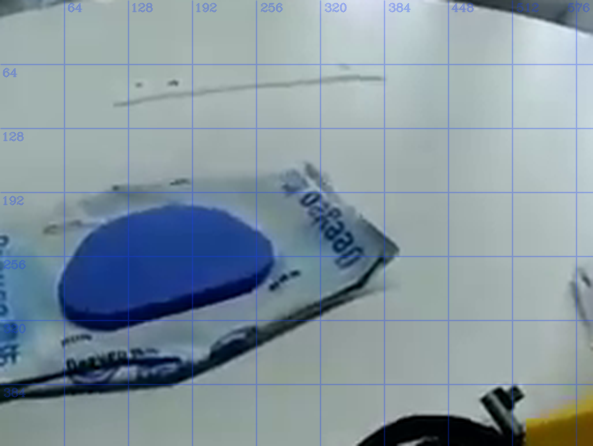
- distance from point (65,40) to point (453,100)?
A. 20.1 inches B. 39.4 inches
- A
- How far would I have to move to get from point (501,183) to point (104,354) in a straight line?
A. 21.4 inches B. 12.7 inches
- B
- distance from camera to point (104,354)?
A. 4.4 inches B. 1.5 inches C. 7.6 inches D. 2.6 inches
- C
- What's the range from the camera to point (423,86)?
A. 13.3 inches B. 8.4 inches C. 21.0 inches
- C
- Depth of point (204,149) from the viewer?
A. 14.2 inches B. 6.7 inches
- A
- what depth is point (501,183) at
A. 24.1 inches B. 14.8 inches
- B
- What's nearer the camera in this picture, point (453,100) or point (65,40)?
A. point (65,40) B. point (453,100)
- B
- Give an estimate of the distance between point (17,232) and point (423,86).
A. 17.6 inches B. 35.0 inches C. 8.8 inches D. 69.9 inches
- A
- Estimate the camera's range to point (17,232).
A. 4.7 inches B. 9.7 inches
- B
